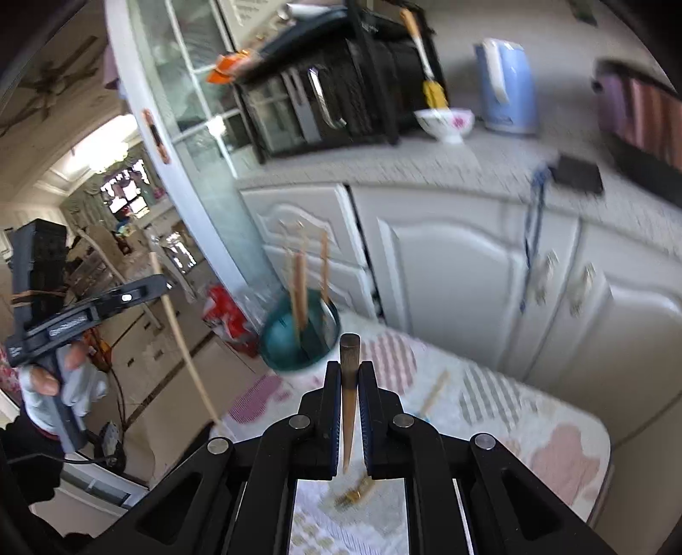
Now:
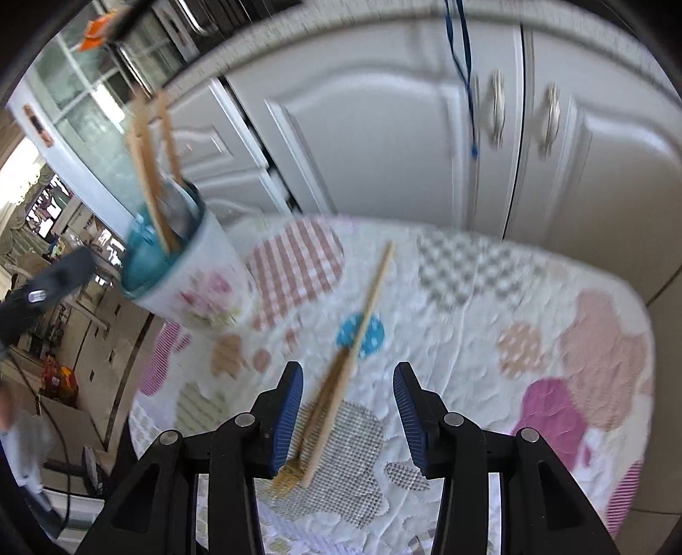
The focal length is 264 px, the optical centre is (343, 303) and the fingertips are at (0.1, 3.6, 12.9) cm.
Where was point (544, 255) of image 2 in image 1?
[544, 395]
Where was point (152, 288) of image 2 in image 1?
[286, 370]
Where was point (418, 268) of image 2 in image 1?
[460, 393]
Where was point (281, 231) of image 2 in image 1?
[375, 338]
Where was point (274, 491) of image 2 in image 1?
[336, 507]
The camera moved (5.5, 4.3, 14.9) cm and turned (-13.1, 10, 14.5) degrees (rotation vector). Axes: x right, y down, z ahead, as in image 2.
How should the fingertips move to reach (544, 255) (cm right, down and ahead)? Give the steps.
In image 1: (544, 395)
Lens distortion: too large to triangulate
Depth by eye ≈ 20.4 cm
Right of the camera ≈ 20.2 cm
Down from the camera ≈ -4.8 cm
From the fingertips = (right, down, depth) − fingertips = (20.2, -4.8, 20.4) − (0.1, 3.6, 12.9) = (20.1, -8.4, 7.5) cm
Between the fingers? no
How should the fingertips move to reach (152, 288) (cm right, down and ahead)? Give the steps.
In image 1: (286, 370)
Lens distortion: too large to triangulate
Depth by eye ≈ 16.9 cm
Right of the camera ≈ -15.3 cm
Down from the camera ≈ -1.2 cm
From the fingertips = (right, down, depth) − fingertips = (-15.3, -1.2, 16.9) − (0.1, 3.6, 12.9) = (-15.4, -4.8, 4.0) cm
Between the fingers? no
